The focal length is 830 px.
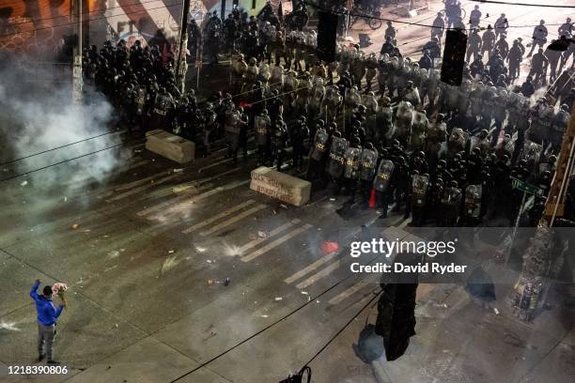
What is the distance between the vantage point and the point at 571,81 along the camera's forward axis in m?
25.3

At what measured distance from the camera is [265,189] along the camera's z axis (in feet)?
60.9

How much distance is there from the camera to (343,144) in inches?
715

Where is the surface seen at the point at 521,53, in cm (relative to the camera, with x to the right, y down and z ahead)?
(811, -480, 2861)

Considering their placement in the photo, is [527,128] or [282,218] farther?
[527,128]

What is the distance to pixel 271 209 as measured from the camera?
17984mm

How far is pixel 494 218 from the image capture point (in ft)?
58.7

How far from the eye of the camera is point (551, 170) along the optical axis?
59.2 ft

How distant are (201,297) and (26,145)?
7756mm

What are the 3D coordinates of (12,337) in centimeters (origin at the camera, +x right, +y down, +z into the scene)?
(-432, 230, 1301)

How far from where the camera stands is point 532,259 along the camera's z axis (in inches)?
571

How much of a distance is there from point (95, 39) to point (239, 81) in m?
5.39

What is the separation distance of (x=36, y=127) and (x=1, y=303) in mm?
8027

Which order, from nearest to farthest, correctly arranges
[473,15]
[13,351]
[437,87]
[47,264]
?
[13,351] < [47,264] < [437,87] < [473,15]

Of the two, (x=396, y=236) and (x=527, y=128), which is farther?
(x=527, y=128)

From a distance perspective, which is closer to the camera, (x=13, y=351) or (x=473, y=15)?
(x=13, y=351)

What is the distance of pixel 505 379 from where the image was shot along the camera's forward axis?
517 inches

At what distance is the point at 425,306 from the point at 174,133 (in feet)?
29.0

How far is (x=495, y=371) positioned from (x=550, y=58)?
18674mm

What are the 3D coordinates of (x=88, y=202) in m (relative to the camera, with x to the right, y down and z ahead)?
(-4.25, 0.23, 17.69)

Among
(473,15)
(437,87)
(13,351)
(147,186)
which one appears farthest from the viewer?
(473,15)

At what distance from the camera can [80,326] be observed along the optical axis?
13523mm

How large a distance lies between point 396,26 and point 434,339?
23.6 meters
